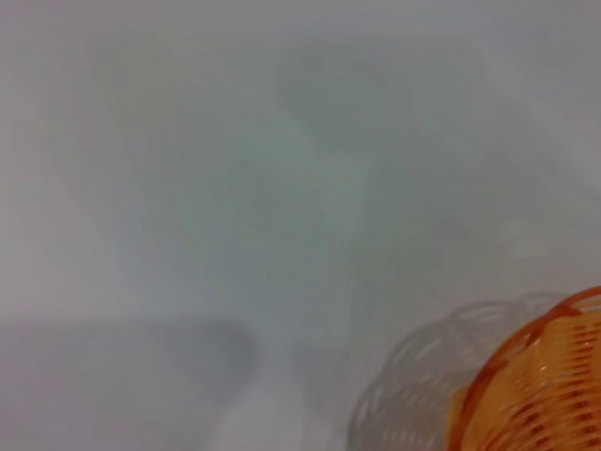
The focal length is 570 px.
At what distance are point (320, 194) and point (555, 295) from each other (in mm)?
108

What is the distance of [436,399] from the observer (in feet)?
0.723

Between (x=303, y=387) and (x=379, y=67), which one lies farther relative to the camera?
(x=379, y=67)

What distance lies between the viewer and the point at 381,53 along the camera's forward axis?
0.280 metres

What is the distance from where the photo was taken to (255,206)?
0.240 metres

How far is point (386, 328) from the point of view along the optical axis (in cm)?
22.8

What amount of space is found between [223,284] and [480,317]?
10.6 centimetres

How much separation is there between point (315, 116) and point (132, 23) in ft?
0.309

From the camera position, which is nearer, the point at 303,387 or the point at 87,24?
the point at 303,387

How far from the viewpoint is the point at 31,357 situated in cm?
20.5

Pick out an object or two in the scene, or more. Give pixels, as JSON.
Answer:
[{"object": "basket", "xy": [545, 385]}]

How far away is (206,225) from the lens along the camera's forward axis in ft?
0.765

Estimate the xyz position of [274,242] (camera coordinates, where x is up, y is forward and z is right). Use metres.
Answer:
(-0.006, 0.235, -0.008)

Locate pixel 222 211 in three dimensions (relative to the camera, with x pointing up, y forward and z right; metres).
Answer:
(0.007, 0.237, -0.030)

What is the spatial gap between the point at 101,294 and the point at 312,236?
0.086 meters

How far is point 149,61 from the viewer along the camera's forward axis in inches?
10.16

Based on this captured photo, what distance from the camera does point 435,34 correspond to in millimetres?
290
